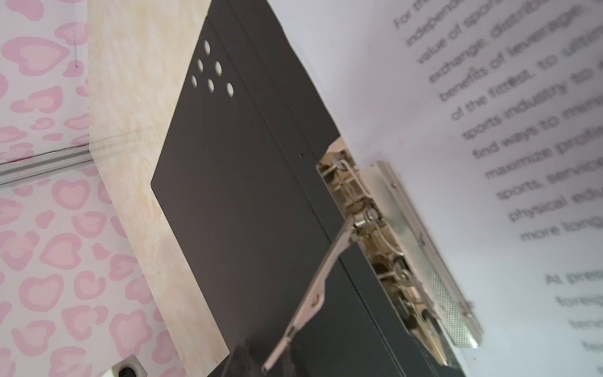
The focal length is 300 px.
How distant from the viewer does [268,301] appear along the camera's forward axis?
22.8 cm

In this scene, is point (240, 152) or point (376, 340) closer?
point (376, 340)

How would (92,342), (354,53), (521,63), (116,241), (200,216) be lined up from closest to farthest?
(521,63)
(354,53)
(200,216)
(92,342)
(116,241)

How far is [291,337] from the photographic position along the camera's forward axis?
21.3 cm

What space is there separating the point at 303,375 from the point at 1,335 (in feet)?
2.304

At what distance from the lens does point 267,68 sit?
0.152 meters

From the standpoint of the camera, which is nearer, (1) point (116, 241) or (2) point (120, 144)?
(2) point (120, 144)

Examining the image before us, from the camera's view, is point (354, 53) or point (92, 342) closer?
point (354, 53)

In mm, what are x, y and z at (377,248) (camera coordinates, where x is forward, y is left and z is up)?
(138, -33, -25)

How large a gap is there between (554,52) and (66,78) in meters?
0.573

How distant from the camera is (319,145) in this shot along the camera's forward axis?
144mm

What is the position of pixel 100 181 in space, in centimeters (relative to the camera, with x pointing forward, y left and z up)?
(64.1, 47.0, 1.6)

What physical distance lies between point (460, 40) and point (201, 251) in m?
0.270

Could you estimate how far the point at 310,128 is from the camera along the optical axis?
0.475ft

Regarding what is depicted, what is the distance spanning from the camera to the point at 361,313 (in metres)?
0.160

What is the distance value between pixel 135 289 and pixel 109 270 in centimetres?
6.7

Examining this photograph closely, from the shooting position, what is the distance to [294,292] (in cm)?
19.8

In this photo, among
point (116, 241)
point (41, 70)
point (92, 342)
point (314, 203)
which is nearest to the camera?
point (314, 203)

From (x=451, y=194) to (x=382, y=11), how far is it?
0.063 metres

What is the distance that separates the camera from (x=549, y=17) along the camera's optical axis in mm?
81

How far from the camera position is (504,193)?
0.099m

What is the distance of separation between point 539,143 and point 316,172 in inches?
3.28

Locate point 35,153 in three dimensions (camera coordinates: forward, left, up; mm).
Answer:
(545, 546, 67)
